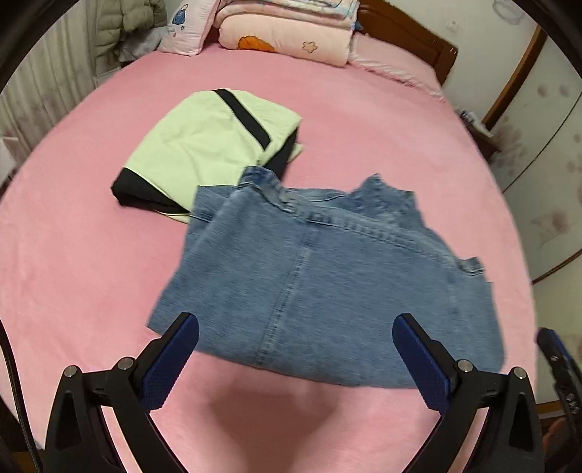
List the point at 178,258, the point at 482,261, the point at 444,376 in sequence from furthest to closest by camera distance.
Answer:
the point at 482,261 → the point at 178,258 → the point at 444,376

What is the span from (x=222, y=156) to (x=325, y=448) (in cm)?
45.3

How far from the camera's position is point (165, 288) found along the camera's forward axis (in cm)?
25.0

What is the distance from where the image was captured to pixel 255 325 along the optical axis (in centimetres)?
25.5

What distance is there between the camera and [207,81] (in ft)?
1.960

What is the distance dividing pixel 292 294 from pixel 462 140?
1022 millimetres

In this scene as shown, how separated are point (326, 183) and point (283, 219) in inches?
5.32

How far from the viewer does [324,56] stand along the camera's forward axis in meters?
0.810

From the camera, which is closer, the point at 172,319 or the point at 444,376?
the point at 444,376

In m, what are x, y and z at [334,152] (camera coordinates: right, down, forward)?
(0.095, -0.183, 0.475)

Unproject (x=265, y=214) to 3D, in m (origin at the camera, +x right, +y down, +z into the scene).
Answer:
(-0.035, -0.031, 0.325)

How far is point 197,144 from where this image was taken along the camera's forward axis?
0.365 m

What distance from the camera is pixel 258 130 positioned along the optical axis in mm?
384

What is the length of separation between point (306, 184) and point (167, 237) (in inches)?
9.83

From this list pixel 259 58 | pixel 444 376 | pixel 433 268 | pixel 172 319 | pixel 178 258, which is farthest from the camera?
pixel 259 58

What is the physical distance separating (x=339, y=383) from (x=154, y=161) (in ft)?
1.376

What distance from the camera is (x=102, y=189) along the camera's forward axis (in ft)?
1.083

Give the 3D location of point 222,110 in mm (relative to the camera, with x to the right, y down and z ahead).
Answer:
(-139, -258, 406)

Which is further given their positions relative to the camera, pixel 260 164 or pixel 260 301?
pixel 260 164

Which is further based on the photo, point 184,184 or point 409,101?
point 409,101

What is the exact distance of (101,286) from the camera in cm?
24.8

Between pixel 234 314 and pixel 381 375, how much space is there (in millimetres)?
209

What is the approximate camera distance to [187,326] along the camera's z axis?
9.3 centimetres
